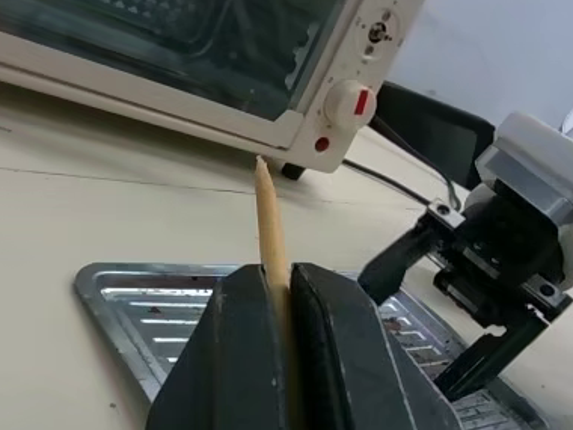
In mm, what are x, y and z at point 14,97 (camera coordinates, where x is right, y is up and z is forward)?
(-184, 79, 390)

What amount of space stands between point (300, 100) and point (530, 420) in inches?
10.32

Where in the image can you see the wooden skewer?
[273, 227]

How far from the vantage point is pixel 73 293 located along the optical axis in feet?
0.761

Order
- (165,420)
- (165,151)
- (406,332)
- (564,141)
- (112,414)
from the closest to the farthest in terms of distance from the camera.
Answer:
1. (165,420)
2. (112,414)
3. (564,141)
4. (406,332)
5. (165,151)

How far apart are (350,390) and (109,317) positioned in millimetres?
175

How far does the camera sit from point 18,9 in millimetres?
347

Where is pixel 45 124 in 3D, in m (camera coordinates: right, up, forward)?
(-0.156, 0.058, 0.374)

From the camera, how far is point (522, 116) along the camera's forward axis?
26.3 cm

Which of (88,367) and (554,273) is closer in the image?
(88,367)

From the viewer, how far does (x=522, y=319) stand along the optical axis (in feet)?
0.921

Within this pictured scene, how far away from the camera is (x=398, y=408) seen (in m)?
0.064

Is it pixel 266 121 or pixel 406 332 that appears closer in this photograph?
pixel 406 332

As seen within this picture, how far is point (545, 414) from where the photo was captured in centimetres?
31.8

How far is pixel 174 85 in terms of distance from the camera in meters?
0.400

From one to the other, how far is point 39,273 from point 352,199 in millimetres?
356

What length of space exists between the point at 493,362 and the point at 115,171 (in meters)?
0.236

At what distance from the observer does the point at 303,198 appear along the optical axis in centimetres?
48.8
